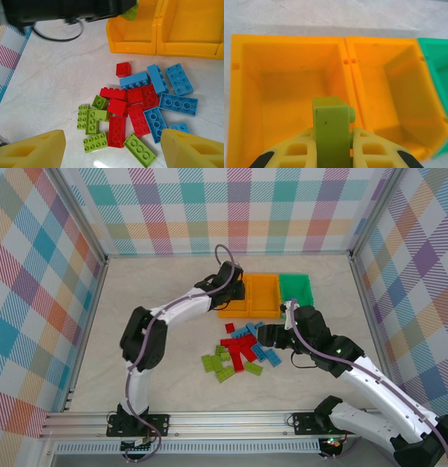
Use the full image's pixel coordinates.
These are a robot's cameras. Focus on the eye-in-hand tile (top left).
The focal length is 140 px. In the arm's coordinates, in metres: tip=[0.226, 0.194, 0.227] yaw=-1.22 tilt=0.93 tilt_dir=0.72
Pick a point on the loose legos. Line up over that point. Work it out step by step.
Loose legos: pixel (138, 115)
Where the gripper would land: (157, 138)
Gap right in the picture ~ -0.034 m
Gap up in the picture ~ 0.046 m
Picture right, in the arm's axes = (cos(yaw), sin(yaw)) = (cos(-1.22), sin(-1.22)) = (0.344, -0.939)
Picture up, in the arm's axes = (-sin(yaw), cos(yaw)) = (0.939, 0.344)
Move = gap right * picture right + gap up * picture up = -0.034 * (0.344, -0.939) + 0.046 * (0.939, 0.344) = (0.031, 0.048) m
New position = tip + move = (0.226, 0.194) + (0.031, 0.048) = (0.257, 0.242) m
Length of the move = sqrt(0.031**2 + 0.048**2) = 0.057 m
Already lined up (within 0.02 m)? 0.057 >= 0.02, so no
